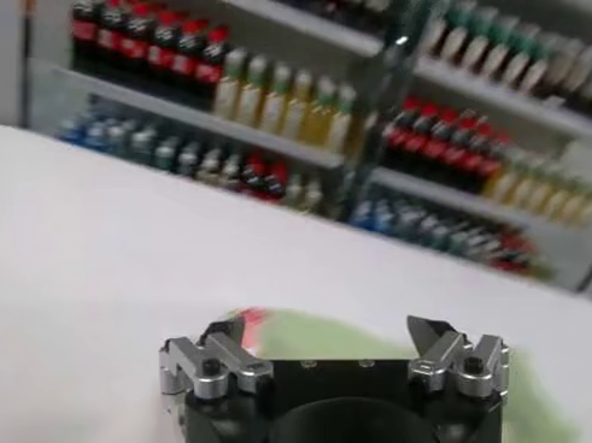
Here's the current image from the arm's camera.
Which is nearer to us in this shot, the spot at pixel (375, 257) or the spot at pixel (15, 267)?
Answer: the spot at pixel (15, 267)
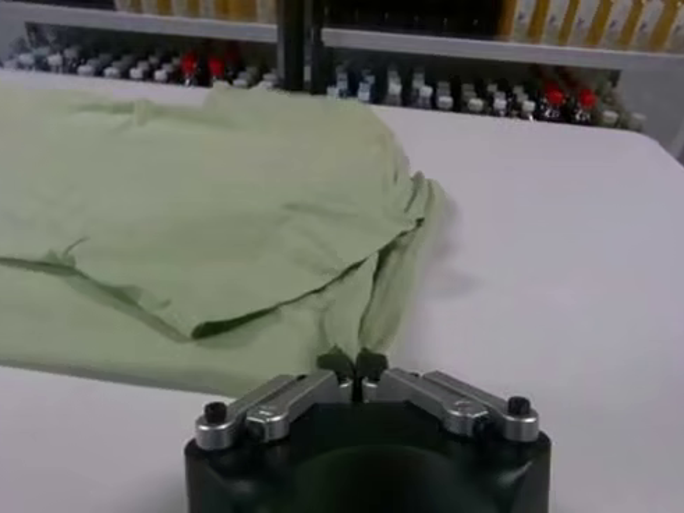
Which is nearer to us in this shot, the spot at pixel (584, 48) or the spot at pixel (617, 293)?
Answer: the spot at pixel (617, 293)
